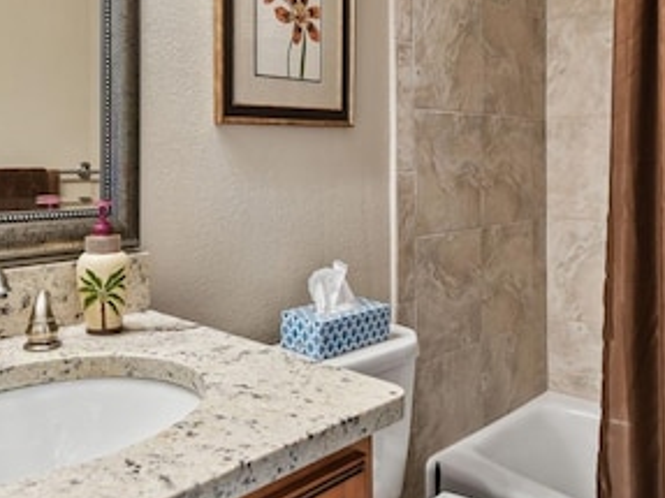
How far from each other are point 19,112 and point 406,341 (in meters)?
0.94

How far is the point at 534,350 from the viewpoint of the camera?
2.38 m

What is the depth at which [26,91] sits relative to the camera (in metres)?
0.96

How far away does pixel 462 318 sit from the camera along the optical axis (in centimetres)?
200

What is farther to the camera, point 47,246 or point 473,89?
point 473,89

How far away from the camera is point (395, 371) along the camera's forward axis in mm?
1457

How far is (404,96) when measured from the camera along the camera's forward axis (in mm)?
1702

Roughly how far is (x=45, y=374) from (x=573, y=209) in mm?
1964

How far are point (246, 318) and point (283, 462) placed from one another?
76cm

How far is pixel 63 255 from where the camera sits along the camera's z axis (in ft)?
3.41

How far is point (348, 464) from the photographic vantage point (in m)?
0.74

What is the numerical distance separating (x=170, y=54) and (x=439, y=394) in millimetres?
1248

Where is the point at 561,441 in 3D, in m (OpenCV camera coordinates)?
(0.72, 0.59, 2.22)

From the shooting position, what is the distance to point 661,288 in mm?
1349

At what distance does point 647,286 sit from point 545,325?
1.06m

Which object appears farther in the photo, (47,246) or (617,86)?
(617,86)

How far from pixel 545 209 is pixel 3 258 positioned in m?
1.93

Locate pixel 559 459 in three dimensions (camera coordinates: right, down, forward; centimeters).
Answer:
(70, 64, 219)

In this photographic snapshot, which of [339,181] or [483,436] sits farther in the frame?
[483,436]

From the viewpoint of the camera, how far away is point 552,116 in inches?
92.1

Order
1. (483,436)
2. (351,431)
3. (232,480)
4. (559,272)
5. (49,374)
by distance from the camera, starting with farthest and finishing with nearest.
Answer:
(559,272) → (483,436) → (49,374) → (351,431) → (232,480)

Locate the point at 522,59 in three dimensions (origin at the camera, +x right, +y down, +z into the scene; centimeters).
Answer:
(65, -67, 218)

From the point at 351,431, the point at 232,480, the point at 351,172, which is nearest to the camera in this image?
the point at 232,480
